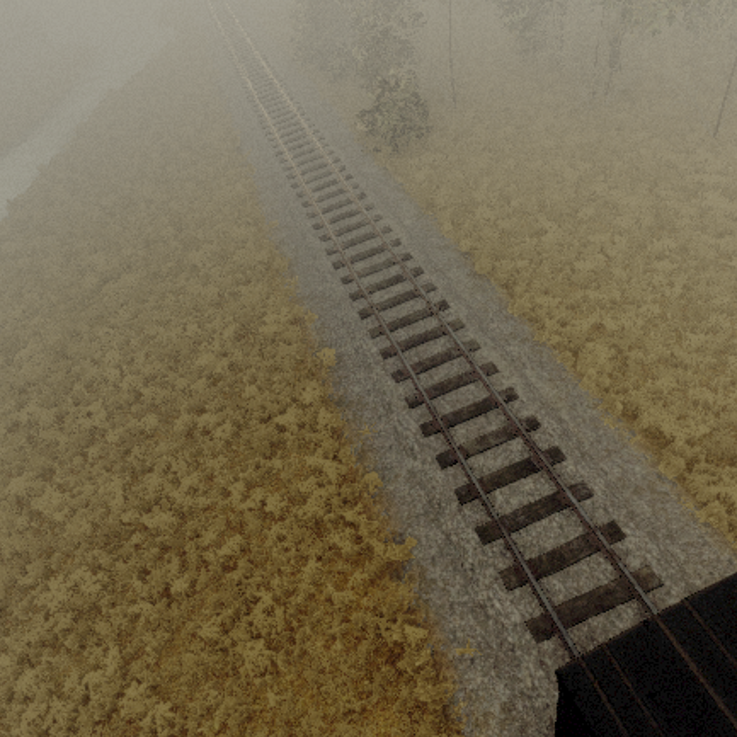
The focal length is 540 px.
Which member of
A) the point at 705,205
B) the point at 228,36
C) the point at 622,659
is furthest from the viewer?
the point at 228,36

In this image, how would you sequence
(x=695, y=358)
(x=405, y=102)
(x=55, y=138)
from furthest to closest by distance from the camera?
1. (x=55, y=138)
2. (x=405, y=102)
3. (x=695, y=358)

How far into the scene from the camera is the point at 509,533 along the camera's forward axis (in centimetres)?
1097

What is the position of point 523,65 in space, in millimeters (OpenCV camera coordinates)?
(7923, -15535, 27725)

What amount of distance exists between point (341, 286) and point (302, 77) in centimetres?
2331

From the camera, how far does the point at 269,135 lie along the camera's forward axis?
28.4 m

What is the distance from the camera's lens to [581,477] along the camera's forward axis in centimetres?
1148

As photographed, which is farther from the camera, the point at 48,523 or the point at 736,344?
the point at 48,523

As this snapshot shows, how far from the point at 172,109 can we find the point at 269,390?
28.6 m

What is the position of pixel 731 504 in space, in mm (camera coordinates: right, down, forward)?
(7355, 2755, 11102)

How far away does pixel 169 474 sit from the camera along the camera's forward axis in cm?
1471

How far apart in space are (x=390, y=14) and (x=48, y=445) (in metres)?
24.4

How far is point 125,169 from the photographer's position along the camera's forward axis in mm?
30657

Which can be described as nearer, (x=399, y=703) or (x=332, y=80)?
(x=399, y=703)

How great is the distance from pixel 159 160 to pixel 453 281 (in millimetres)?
21357

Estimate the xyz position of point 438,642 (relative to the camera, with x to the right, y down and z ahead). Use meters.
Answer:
(1.29, 5.09, 10.19)

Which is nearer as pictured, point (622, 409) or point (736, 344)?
point (622, 409)

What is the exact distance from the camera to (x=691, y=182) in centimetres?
1825

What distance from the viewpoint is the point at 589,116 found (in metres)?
23.1
